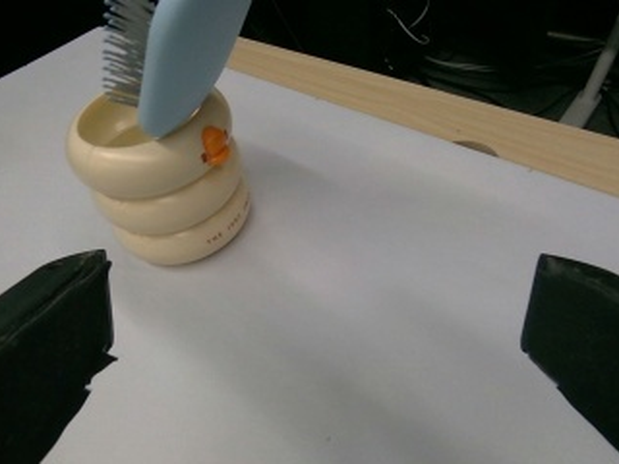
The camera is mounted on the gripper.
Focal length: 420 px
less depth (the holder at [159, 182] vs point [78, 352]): Point [78, 352]
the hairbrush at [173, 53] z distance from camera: 163 mm
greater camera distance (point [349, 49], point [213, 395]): Point [349, 49]
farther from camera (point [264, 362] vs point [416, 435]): Point [264, 362]
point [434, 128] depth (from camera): 402 mm
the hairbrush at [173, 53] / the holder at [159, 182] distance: 85 mm
